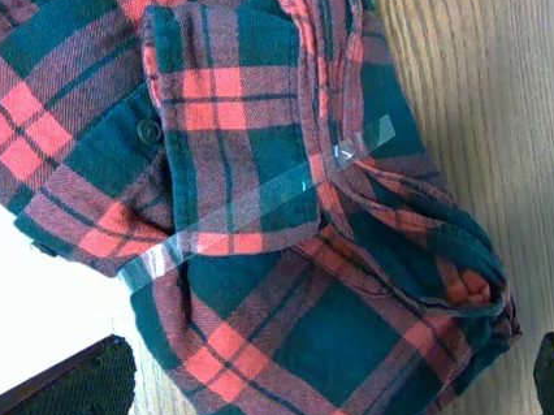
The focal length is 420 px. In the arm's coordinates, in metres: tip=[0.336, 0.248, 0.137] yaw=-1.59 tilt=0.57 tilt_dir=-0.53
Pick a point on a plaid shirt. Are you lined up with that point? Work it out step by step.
Plaid shirt: at (285, 236)
Where the gripper would land: (258, 291)
Offset right in the picture ≈ 0.013 m
Offset up in the picture ≈ 0.024 m
Picture right, in the arm's axes = (cos(yaw), sin(yaw)) = (cos(-1.59), sin(-1.59)) = (-0.019, -1.000)
Picture up, in the arm's axes = (-sin(yaw), cos(yaw)) = (1.000, -0.019)
Move = offset right * picture right + offset up * picture up = 0.013 * (-0.019, -1.000) + 0.024 * (1.000, -0.019) = (0.024, -0.013) m
Target = tip + move = (0.336, 0.248) + (0.024, -0.013) = (0.360, 0.235) m
Distance to move = sqrt(0.024^2 + (-0.013)^2) = 0.027 m
Lined up (within 0.02 m)? 0.027 >= 0.02, so no
